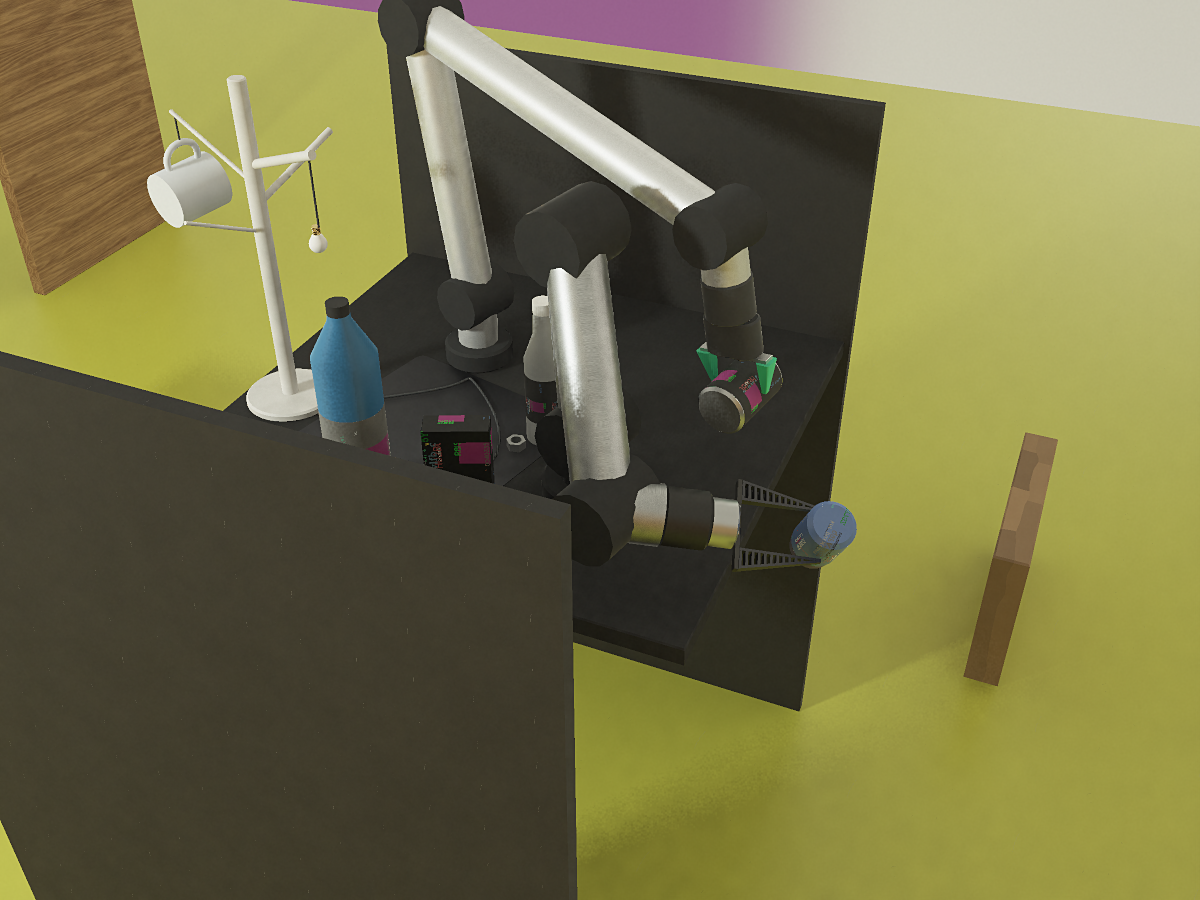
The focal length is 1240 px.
Tell me the distance from the viewpoint to the bulb near (317, 240). I need it in meters.

1.70 meters

Tell me which of the surface at (107, 30) and the surface at (482, 345) is more distant from the lens.

the surface at (107, 30)

How far is the mug near (188, 185) from where the picture was taken (meters)?

1.82 meters

Is the can near (735, 396) less than 0.7 meters from the camera?

no

